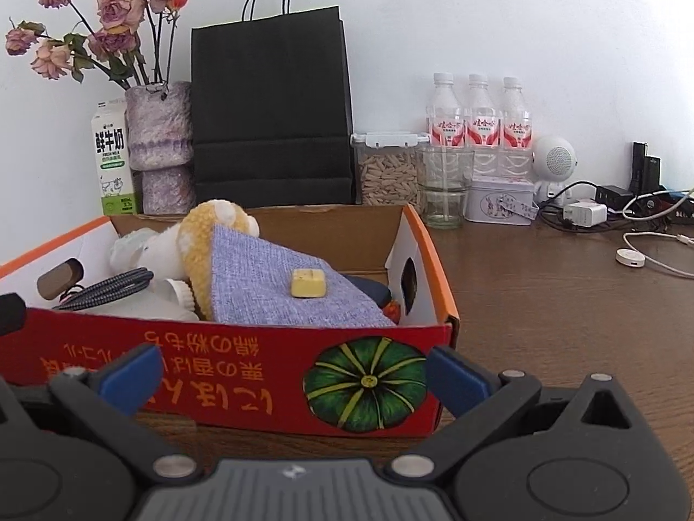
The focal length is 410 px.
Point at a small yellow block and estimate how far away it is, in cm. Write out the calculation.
Location: (308, 282)
Endpoints: (291, 283), (325, 283)
Size in pixels = 325 − 291 = 34 px
Physical size ≈ 2.1 cm
Distance from the camera = focal length × physical size ÷ size in pixels = 410 × 2.1 ÷ 34 = 25.3 cm
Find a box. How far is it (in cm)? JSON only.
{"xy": [226, 375], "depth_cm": 18.9}
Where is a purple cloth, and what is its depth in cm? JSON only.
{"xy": [250, 270], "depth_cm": 27.6}
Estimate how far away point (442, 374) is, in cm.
11.6
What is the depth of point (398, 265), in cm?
34.2
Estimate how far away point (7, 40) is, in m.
0.527
